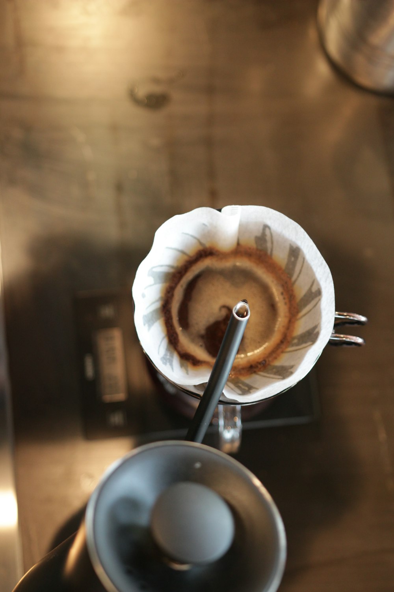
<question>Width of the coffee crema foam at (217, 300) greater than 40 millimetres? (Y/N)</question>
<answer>Y</answer>
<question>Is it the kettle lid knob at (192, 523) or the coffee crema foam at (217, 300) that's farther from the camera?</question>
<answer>That would be the coffee crema foam.</answer>
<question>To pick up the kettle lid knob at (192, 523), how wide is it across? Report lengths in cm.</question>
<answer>Around 3.3 centimetres across.</answer>
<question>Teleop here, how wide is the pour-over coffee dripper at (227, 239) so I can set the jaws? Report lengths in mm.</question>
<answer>Looks like 133 millimetres.</answer>
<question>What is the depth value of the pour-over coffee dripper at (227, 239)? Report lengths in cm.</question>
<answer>Roughly 46.0 centimetres from the viewpoint.</answer>
